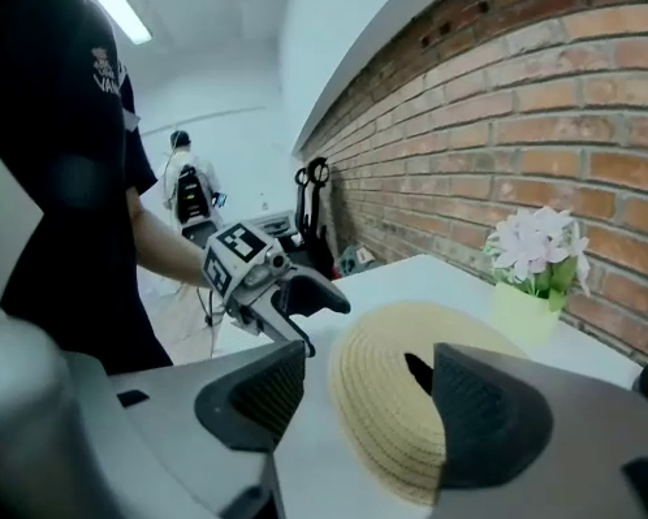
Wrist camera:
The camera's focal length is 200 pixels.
A straight line from the surface at (342, 109) to the surface at (214, 141) would be 2.05 metres long.
The depth of the surface at (500, 307) is 0.25 metres.
The distance between the lens and the surface at (214, 141) is 2.15 metres.
The surface at (329, 238) appears at a camera distance of 1.97 metres.
The distance from the surface at (500, 307) to the surface at (476, 125) is 0.38 metres.
